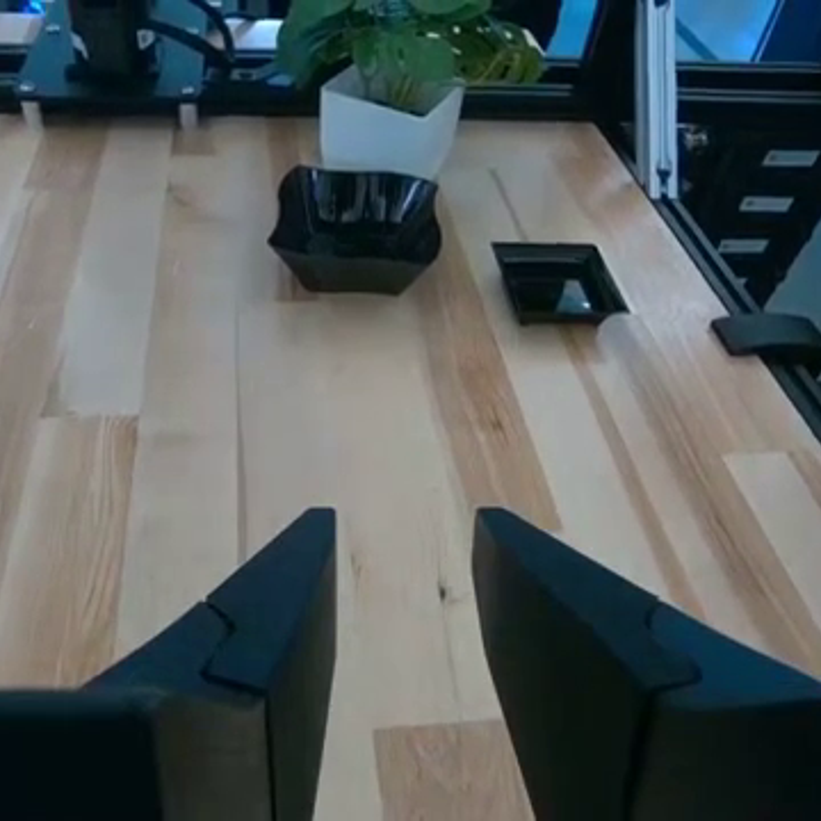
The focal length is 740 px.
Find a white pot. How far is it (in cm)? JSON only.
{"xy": [379, 137], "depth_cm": 42.9}
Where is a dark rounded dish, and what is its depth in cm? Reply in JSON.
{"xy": [354, 238], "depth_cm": 41.3}
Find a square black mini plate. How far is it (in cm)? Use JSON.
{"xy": [562, 288], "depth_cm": 41.0}
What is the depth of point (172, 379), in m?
0.351
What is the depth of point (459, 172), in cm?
50.4
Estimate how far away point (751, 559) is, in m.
0.303
